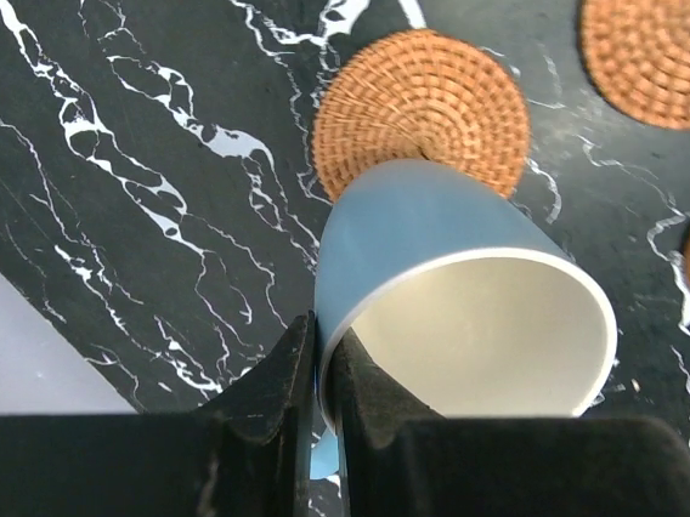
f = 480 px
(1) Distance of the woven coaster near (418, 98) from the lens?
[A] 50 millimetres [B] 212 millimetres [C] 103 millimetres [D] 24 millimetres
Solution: [B]
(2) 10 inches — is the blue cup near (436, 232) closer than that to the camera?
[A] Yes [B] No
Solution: [A]
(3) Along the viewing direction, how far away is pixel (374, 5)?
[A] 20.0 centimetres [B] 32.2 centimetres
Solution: [A]
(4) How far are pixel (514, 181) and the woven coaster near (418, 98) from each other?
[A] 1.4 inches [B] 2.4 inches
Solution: [B]
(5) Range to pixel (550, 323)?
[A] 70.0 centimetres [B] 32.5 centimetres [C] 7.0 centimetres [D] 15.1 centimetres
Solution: [D]
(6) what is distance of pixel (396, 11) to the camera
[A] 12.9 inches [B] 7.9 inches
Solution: [B]
